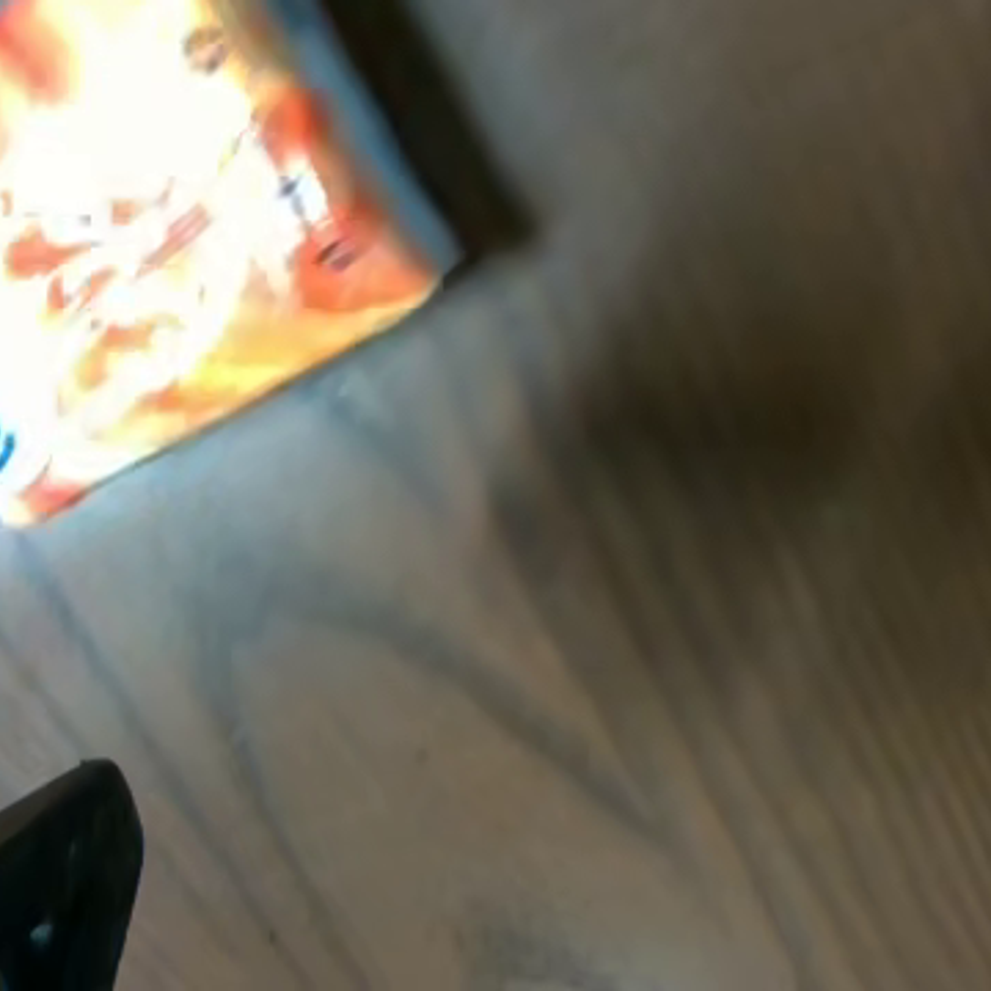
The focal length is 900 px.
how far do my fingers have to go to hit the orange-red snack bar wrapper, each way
5.9 cm left, 5.3 cm up and 4.0 cm forward

